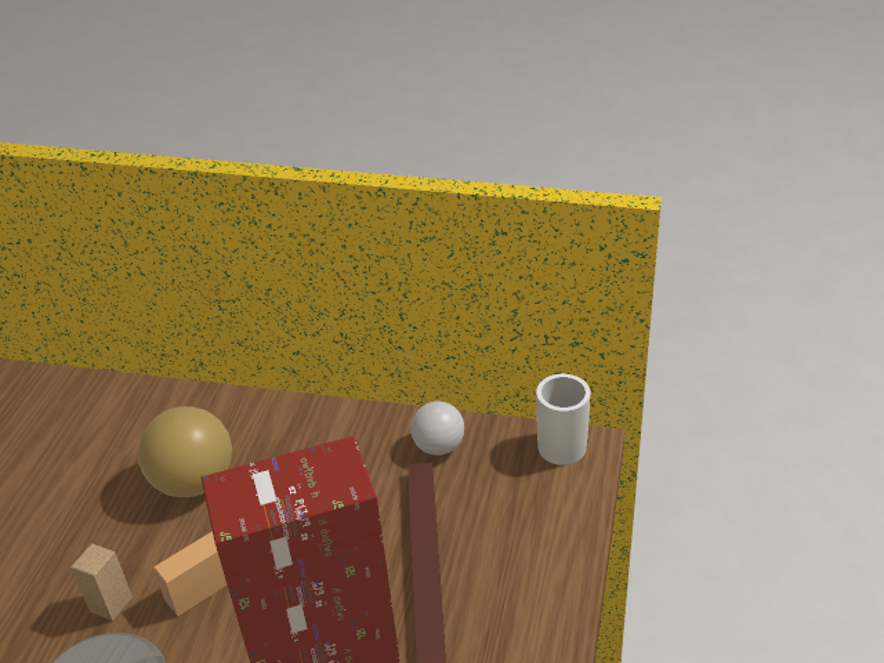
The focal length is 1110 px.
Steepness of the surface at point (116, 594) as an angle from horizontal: 90°
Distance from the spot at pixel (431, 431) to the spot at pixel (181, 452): 19 centimetres
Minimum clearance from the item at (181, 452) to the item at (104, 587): 7 centimetres
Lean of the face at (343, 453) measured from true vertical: 90°
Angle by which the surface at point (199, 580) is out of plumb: 0°
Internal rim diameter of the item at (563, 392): 3 centimetres
